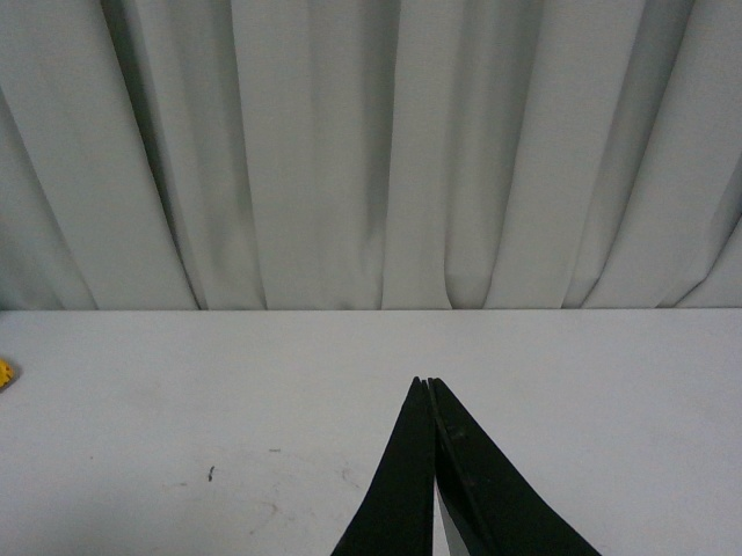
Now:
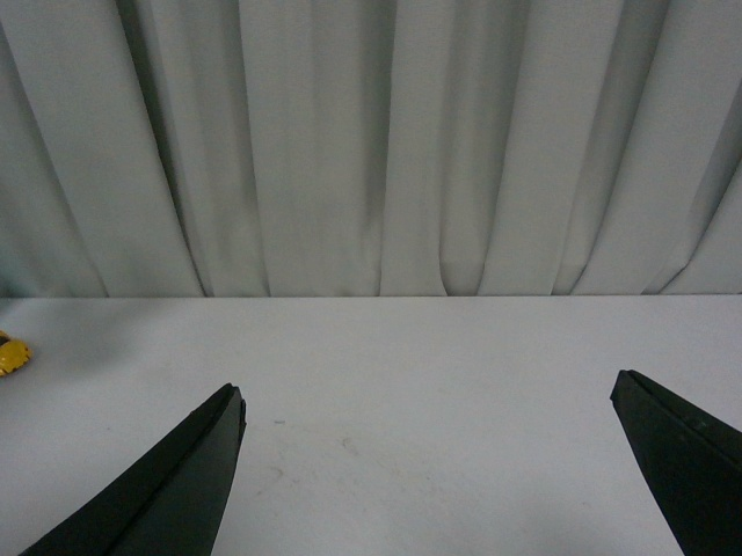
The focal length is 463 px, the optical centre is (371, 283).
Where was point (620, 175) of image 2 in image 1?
[638, 184]
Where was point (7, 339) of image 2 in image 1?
out of view
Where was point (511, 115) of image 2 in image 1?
[523, 121]
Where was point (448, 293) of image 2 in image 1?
[453, 306]
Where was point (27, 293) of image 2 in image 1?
[11, 305]
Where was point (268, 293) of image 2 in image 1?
[264, 306]
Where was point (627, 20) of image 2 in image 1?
[650, 19]
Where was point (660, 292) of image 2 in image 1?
[676, 305]
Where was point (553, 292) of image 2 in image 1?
[563, 305]
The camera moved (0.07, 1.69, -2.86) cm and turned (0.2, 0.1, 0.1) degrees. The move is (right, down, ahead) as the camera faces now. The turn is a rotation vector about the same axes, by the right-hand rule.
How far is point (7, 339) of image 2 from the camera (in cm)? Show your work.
In image 1: out of view, so can't triangulate
Depth by eye ≈ 48.4 cm
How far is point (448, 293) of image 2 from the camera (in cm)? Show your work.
In image 1: (453, 306)
Lens distortion: small
With the camera's turn undone = (453, 306) rotated by (-0.2, -0.1, -0.1) degrees = (452, 307)
Parallax in y = 307 - 293 = 14 px
Pixels from centre = 307 - 283 = 24 px
Depth = (focal length * move down - pixels from centre * move ahead) / parallax = (463 * 1.69 - 24 * (-2.86)) / 14 = (782.47 - (-68.64)) / 14 = 851.11 / 14 = 60.8 cm
